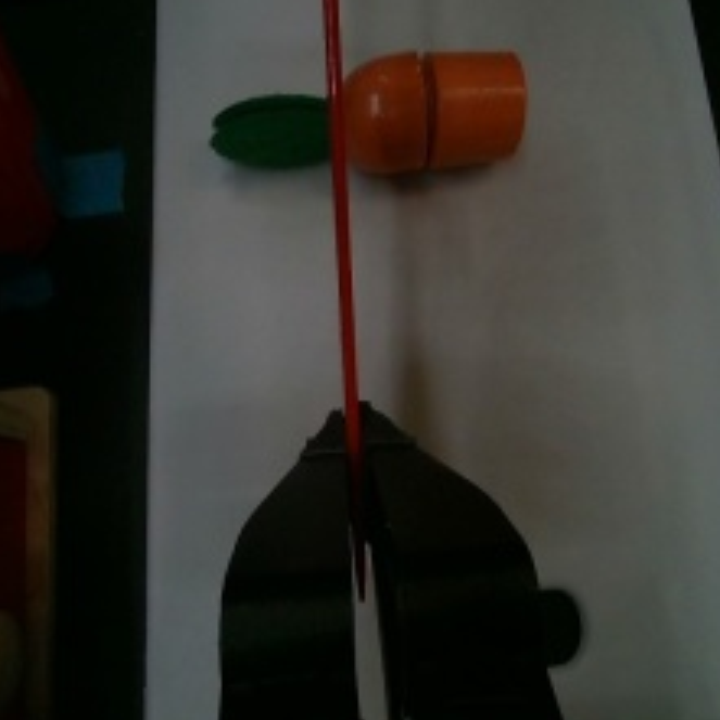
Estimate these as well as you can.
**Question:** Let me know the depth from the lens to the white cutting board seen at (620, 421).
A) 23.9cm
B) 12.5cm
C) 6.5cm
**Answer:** A) 23.9cm

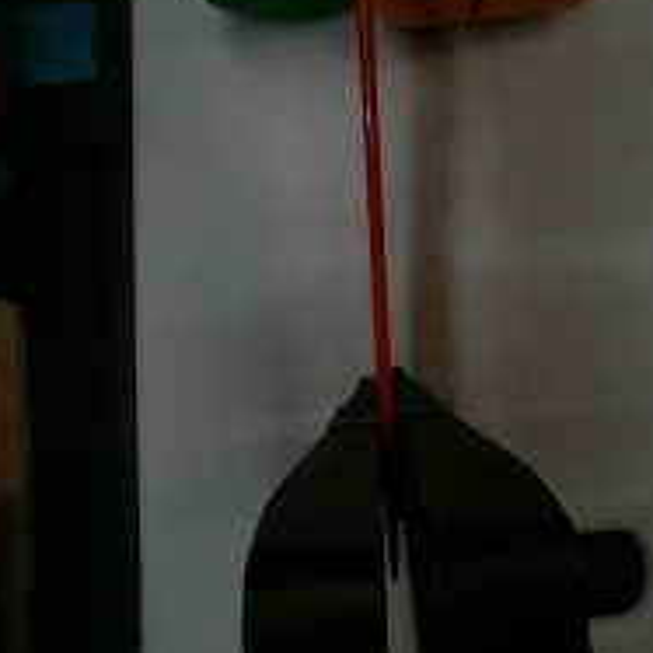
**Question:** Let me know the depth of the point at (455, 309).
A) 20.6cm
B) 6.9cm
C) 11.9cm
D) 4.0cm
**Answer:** A) 20.6cm

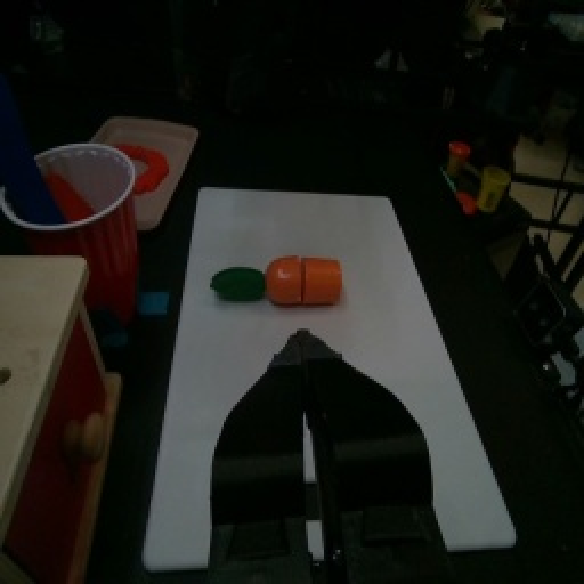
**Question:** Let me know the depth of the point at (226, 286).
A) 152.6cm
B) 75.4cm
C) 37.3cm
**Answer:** C) 37.3cm

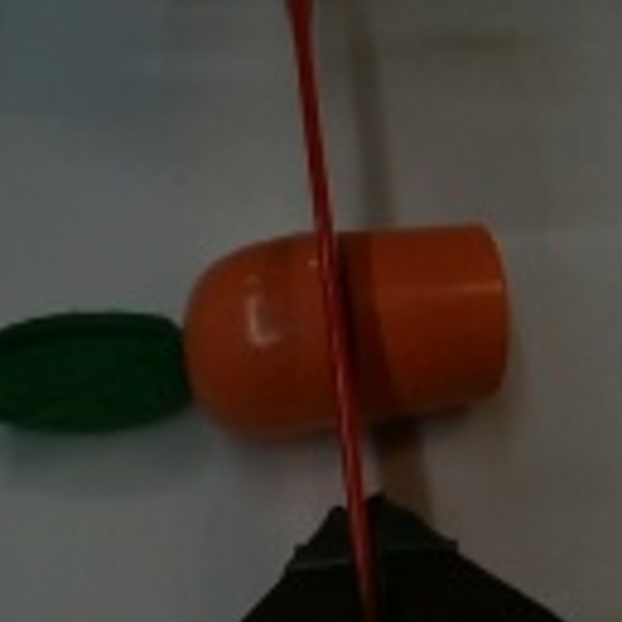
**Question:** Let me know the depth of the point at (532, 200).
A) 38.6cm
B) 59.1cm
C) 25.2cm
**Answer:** C) 25.2cm

